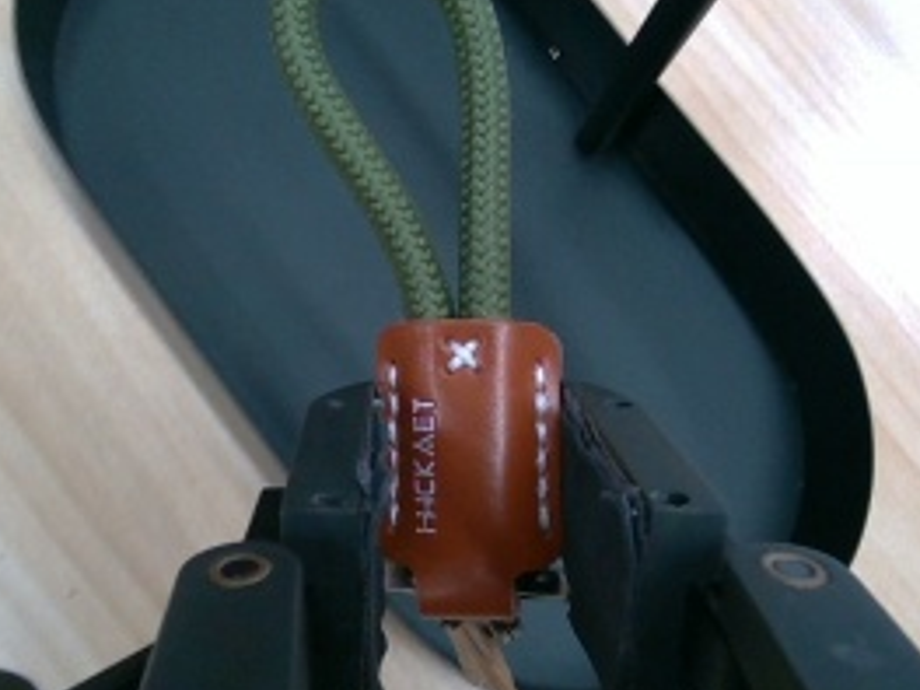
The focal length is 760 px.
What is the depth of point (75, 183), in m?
0.232
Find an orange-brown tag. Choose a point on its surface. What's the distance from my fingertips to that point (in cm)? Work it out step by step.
Where the fingertips would meet: at (464, 446), depth ~ 11.2 cm
Orange-brown tag: at (470, 373), depth ~ 9.4 cm
Forward = object depth - fingertip depth = 9.4 - 11.2 = -1.8 cm
Right of the fingertips ~ -0.1 cm
Down from the fingertips ~ -1.0 cm
Distance = sqrt(forward**2 + right**2 + down**2) = sqrt((-1.8)**2 + (-0.1)**2 + (-1.0)**2) = 2.1 cm
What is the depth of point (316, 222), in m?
0.237
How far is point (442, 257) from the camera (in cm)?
23.7
